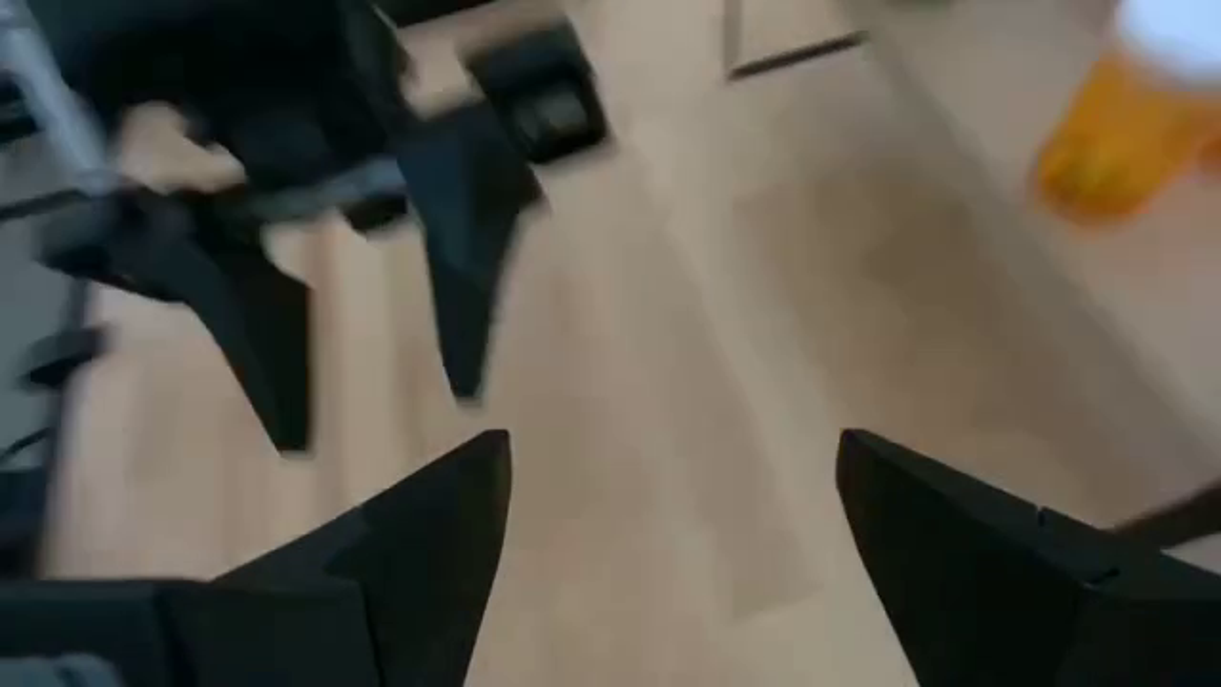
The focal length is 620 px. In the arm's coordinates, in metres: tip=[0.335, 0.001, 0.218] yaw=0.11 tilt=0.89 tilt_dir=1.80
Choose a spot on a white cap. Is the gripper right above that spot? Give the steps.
White cap: pixel (1185, 60)
Going straight down, the gripper lands at: (700, 609)
Error right in the image ~ 0.139 m
Error up in the image ~ 0.106 m
Image right, in the arm's axes = (cos(yaw), sin(yaw)) = (cos(0.11), sin(0.11)) = (0.994, 0.110)
Image up, in the arm's axes = (-sin(yaw), cos(yaw)) = (-0.110, 0.994)
Move = error right * image right + error up * image up = 0.139 * (0.994, 0.110) + 0.106 * (-0.110, 0.994) = (0.127, 0.121) m
Goal = tip + move = (0.335, 0.001) + (0.127, 0.121) = (0.462, 0.122) m
Distance to move = sqrt(0.127**2 + 0.121**2) = 0.175 m
Lined up (within 0.02 m)? 0.175 >= 0.02, so no
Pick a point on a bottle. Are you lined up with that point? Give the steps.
Bottle: pixel (1138, 126)
Going straight down, the gripper lands at: (700, 609)
Error right in the image ~ 0.142 m
Error up in the image ~ 0.109 m
Image right, in the arm's axes = (cos(yaw), sin(yaw)) = (cos(0.11), sin(0.11)) = (0.994, 0.110)
Image up, in the arm's axes = (-sin(yaw), cos(yaw)) = (-0.110, 0.994)
Move = error right * image right + error up * image up = 0.142 * (0.994, 0.110) + 0.109 * (-0.110, 0.994) = (0.129, 0.124) m
Goal = tip + move = (0.335, 0.001) + (0.129, 0.124) = (0.464, 0.125) m
Distance to move = sqrt(0.129**2 + 0.124**2) = 0.179 m
Lined up (within 0.02 m)? 0.179 >= 0.02, so no
